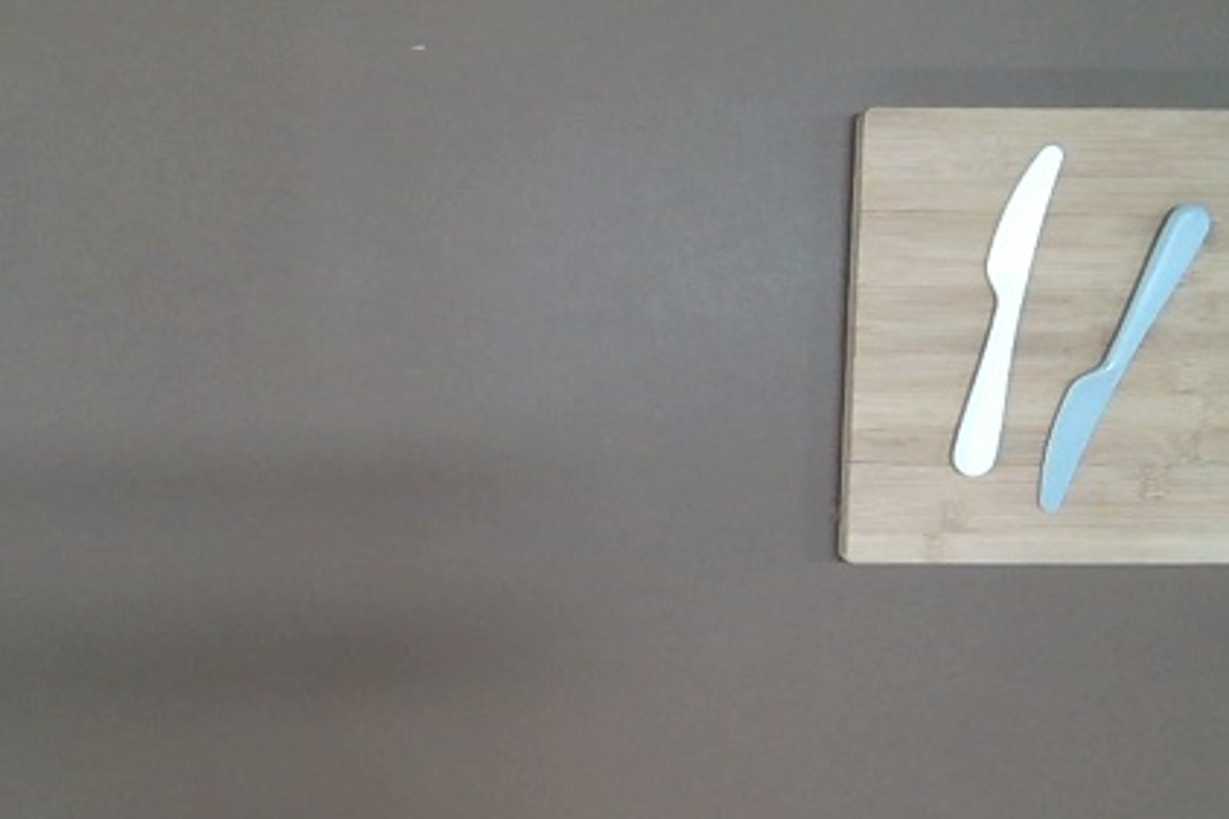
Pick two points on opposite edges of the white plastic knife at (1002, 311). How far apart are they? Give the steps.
Physical span ≈ 16.7 cm
Opposite edges: (967, 472), (1037, 153)
Apparent span = √((1037 − 967)² + (472 − 153)²) = 327 px
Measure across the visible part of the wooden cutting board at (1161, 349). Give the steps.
Physical span ≈ 23.6 cm
Opposite edges: (1160, 561), (1164, 112)
Apparent span = √((1164 − 1160)² + (561 − 112)²) = 449 px
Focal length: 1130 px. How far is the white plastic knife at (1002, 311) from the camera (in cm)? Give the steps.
Depth = focal length × physical span ÷ apparent span = 1130 × 16.7 ÷ 327 = 57.7 cm
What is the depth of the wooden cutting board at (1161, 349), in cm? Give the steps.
Depth = focal length × physical span ÷ apparent span = 1130 × 23.6 ÷ 449 = 59.4 cm
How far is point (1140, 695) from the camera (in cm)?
63.8
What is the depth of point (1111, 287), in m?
0.589
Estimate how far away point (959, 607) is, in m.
0.629
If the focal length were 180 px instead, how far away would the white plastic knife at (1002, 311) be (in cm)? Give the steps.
Depth = focal length × physical span ÷ apparent span = 180 × 16.7 ÷ 327 = 9.2 cm
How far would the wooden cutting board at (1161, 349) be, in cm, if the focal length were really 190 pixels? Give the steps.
Depth = focal length × physical span ÷ apparent span = 190 × 23.6 ÷ 449 = 10.0 cm
